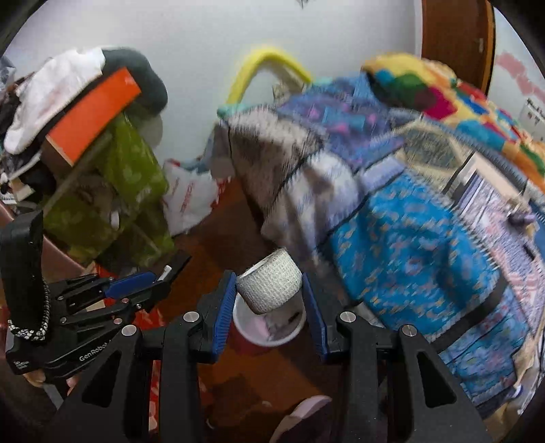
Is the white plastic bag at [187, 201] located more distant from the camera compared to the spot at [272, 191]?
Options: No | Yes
Yes
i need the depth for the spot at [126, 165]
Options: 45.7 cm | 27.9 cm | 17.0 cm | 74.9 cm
45.7 cm
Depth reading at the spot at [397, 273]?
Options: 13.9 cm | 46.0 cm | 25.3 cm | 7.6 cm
25.3 cm
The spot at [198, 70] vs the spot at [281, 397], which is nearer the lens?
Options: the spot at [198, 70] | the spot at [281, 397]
the spot at [281, 397]
